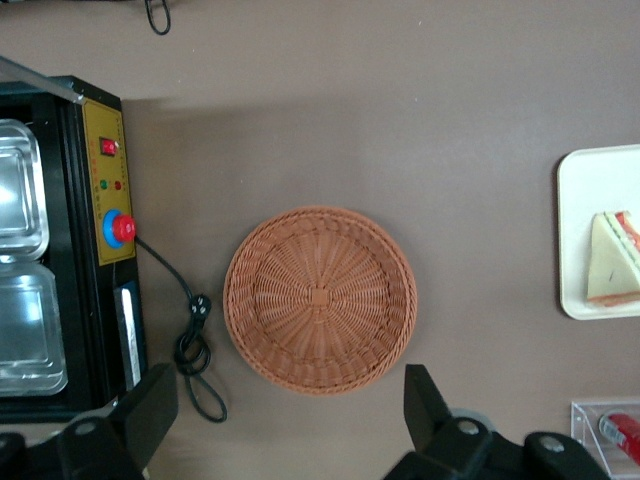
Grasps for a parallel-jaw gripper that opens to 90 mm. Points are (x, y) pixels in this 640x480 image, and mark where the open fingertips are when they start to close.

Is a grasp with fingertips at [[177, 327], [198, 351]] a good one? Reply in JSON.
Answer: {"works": false, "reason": "blocked"}

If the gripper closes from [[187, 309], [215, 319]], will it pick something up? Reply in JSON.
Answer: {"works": true}

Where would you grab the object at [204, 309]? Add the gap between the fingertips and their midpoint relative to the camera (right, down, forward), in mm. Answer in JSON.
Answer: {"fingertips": [[183, 321], [218, 315]], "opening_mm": 62, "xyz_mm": [-203, 122, 648]}

